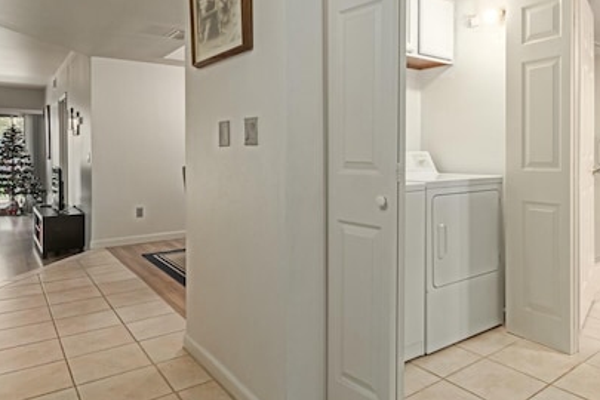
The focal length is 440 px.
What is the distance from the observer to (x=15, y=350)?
2.75 metres

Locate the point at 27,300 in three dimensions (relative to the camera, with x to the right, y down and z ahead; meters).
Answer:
(-2.03, 0.73, 3.68)

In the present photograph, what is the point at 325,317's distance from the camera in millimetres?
1840

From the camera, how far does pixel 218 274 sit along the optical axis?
7.44 ft

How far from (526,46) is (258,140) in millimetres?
1728

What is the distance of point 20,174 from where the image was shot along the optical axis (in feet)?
31.1

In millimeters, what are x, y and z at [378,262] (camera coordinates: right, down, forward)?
(290, 223, 1604)

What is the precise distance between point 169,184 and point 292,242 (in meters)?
4.50

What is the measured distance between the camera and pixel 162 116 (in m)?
5.77

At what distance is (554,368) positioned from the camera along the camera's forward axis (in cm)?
222

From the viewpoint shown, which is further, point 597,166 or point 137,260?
point 137,260

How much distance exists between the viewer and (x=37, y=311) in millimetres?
3400

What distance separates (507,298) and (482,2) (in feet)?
6.36

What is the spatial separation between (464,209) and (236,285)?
4.43ft

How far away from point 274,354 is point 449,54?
7.43ft

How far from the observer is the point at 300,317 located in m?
1.77

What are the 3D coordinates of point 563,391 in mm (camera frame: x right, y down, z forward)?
(1214, 875, 1995)

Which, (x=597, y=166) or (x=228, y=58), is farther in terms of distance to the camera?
(x=597, y=166)

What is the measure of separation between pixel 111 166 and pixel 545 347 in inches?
193

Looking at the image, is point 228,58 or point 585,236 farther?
point 585,236

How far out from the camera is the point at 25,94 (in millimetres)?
9281

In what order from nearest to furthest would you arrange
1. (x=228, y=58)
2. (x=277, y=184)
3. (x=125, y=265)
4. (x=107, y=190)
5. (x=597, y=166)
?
1. (x=277, y=184)
2. (x=228, y=58)
3. (x=597, y=166)
4. (x=125, y=265)
5. (x=107, y=190)

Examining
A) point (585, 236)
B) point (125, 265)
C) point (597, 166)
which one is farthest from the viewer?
point (125, 265)
